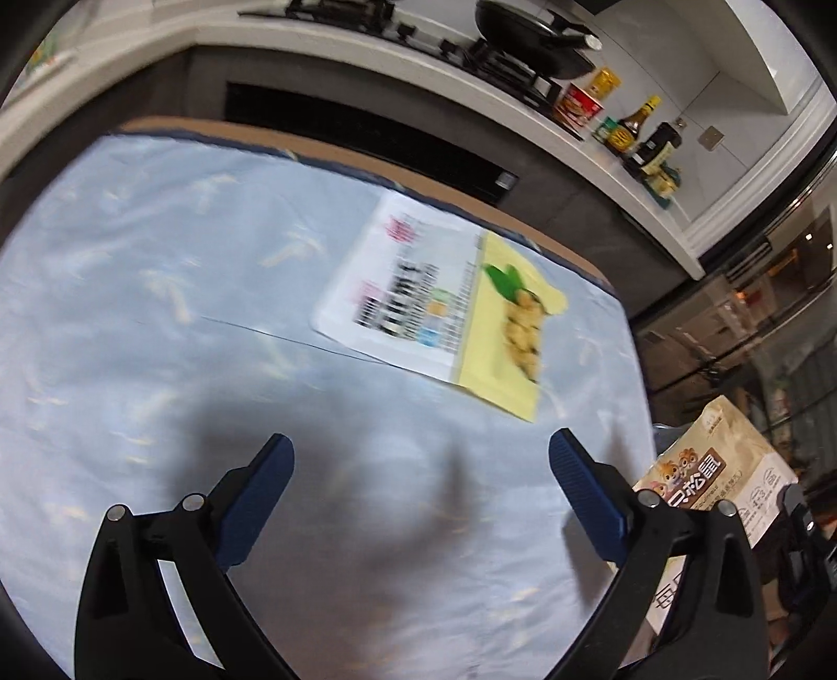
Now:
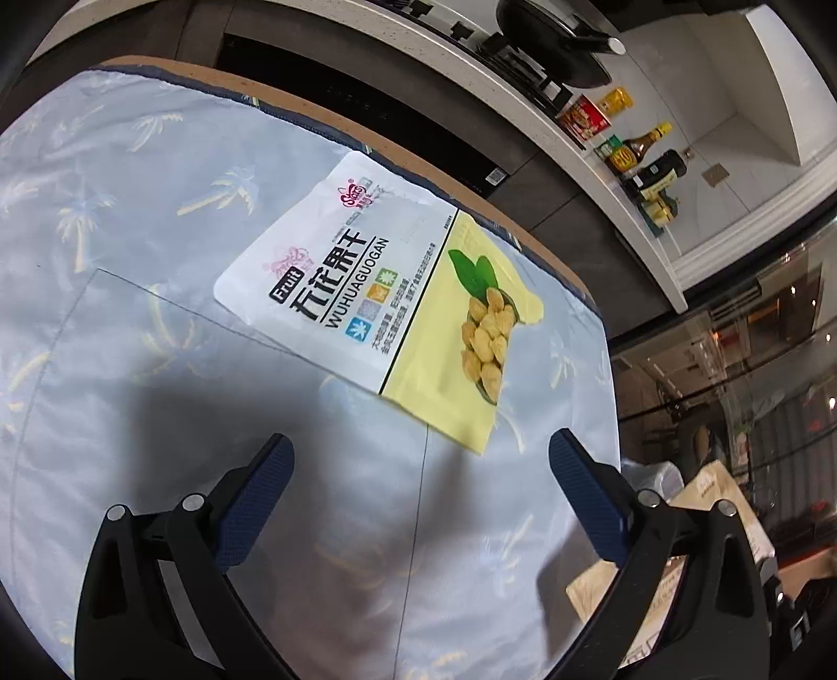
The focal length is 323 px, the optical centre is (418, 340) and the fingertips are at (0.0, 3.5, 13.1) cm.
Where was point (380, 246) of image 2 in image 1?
[430, 271]
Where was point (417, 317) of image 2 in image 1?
[469, 323]
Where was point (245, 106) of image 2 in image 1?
[283, 159]
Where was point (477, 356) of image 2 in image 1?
[517, 346]
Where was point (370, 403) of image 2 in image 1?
[446, 391]
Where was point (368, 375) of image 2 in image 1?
[442, 371]
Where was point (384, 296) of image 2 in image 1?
[442, 311]
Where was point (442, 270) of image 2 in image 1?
[480, 283]
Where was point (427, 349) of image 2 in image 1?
[478, 345]
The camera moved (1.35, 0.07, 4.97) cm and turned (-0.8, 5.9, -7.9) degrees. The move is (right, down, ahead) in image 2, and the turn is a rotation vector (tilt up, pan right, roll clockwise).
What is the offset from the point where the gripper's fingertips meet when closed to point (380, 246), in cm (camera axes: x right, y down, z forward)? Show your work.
In image 1: (430, 271)
Lens distortion: small
Corrected for the turn = (430, 271) rotated by (0.8, -5.9, 7.9) degrees = (407, 266)
Parallax in x = 407 - 380 = 27 px
Pixels from centre = 407 - 418 = -11 px
Depth = (focal length · move right - pixels from centre · move ahead) / parallax = (323 · 1.35 - (-11) · 4.97) / 27 = (436.05 - (-54.67)) / 27 = 490.72 / 27 = 18.2 cm
Right of the camera ≈ -2.3 cm
Down from the camera ≈ -5.5 cm
From the fingertips = (right, down, depth) - fingertips = (-2.3, -5.5, 18.2) - (0.0, 3.5, 13.1) = (-2.3, -9.0, 5.1) cm
If I closed now, would that point be between the fingertips? no
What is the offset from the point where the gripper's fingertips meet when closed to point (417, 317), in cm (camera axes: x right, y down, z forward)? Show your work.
In image 1: (469, 323)
Lens distortion: small
Corrected for the turn = (469, 323) rotated by (0.8, -5.9, 7.9) degrees = (438, 324)
Parallax in x = 438 - 417 = 21 px
Pixels from centre = 438 - 418 = 20 px
Depth = (focal length · move right - pixels from centre · move ahead) / parallax = (323 · 1.35 - 20 · 4.97) / 21 = (436.05 - 99.4) / 21 = 336.65 / 21 = 16.0 cm
Right of the camera = (x - centre x) · depth / focal length = (417 - 418) · 16.0 / 323 = 0.0 cm
Down from the camera = (y - centre y) · depth / focal length = (317 - 340) · 16.0 / 323 = -1.1 cm
From the fingertips = (right, down, depth) - fingertips = (0.0, -1.1, 16.0) - (0.0, 3.5, 13.1) = (0.0, -4.6, 2.9) cm
If I closed now, would that point be between the fingertips? no
